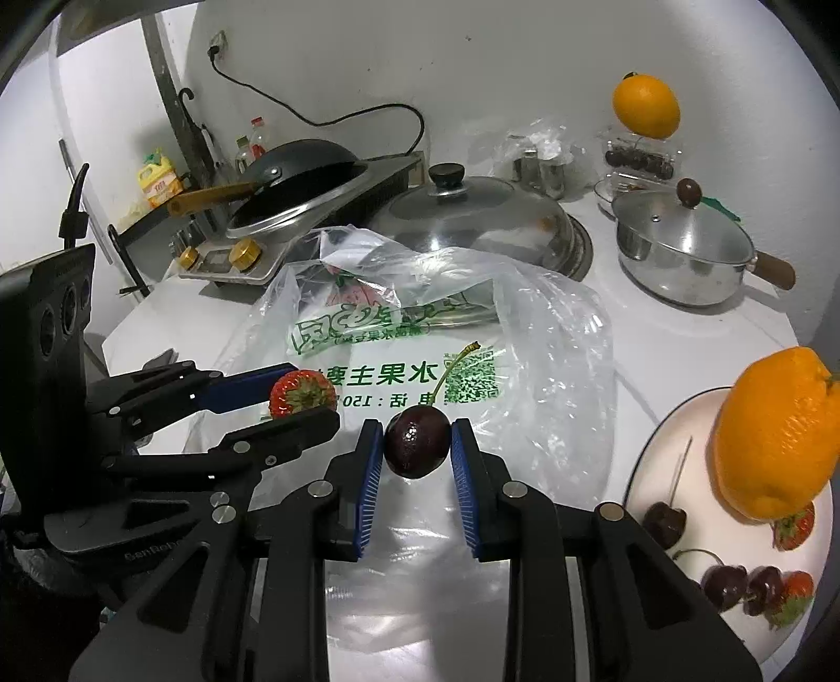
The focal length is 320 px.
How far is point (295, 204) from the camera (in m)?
0.408
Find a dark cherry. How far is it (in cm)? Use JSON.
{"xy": [418, 444], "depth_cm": 11.1}
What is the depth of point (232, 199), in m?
0.398
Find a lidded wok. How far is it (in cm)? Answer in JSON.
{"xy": [473, 221], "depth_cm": 30.8}
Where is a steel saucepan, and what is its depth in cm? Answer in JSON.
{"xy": [688, 257], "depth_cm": 19.0}
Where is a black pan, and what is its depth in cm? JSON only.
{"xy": [294, 179], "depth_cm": 47.7}
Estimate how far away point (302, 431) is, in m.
0.126
